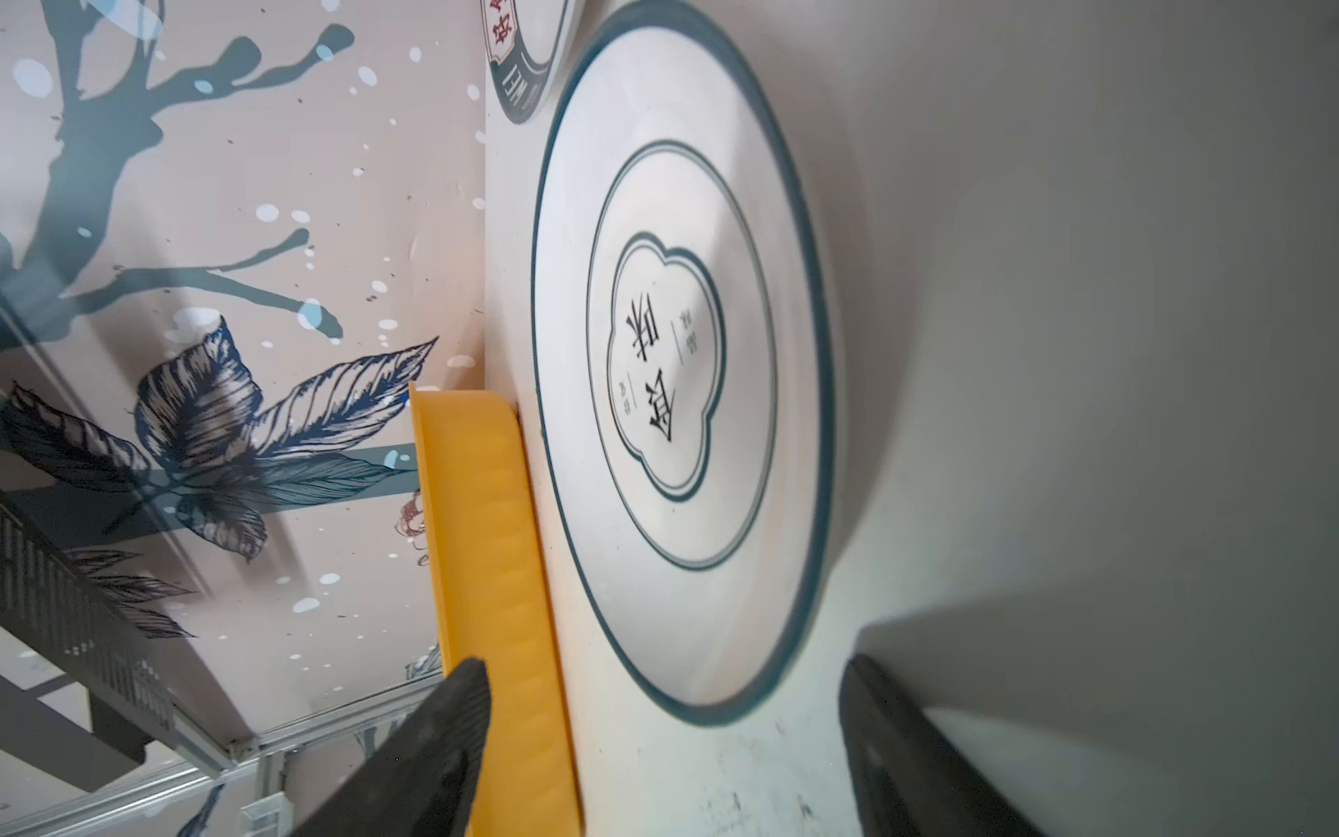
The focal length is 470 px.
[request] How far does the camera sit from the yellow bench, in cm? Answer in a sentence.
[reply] I'd say 31 cm.
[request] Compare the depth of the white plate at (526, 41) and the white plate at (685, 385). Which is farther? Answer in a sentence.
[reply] The white plate at (526, 41) is further.
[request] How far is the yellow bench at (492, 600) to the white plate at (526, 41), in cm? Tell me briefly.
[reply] Around 30 cm.
